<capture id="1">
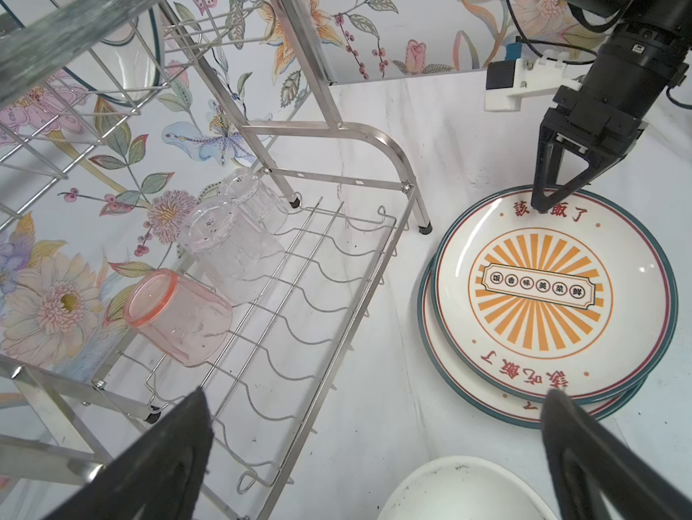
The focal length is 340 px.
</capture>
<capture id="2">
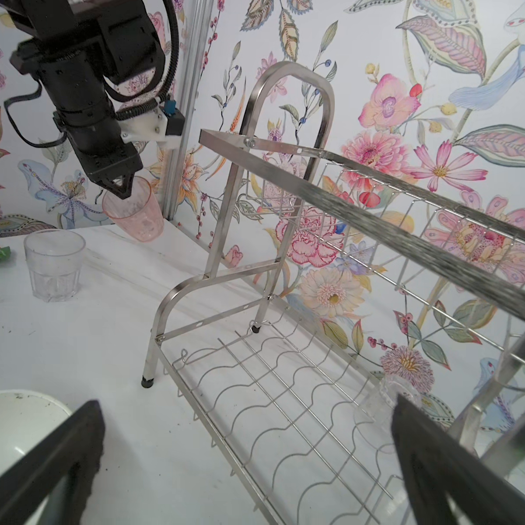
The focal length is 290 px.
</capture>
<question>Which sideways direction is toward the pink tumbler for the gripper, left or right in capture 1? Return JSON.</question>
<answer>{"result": "left"}</answer>
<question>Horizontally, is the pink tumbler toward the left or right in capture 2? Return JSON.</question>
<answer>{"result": "left"}</answer>
